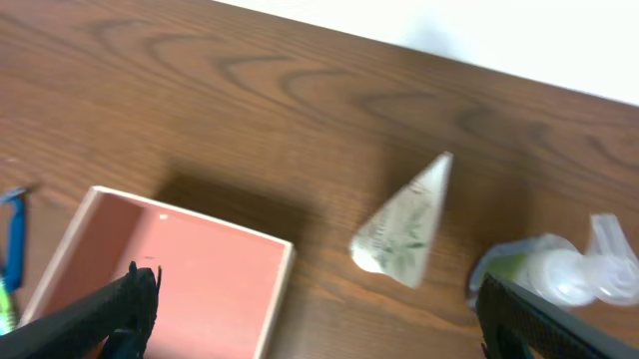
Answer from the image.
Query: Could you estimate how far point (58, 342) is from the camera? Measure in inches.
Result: 2.4 inches
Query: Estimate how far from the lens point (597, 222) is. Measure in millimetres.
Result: 215 millimetres
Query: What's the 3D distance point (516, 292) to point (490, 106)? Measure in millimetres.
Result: 413 millimetres
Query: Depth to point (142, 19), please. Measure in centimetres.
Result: 46.7 centimetres
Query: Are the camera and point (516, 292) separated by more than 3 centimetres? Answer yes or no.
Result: Yes
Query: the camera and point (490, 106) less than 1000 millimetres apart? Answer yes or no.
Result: Yes
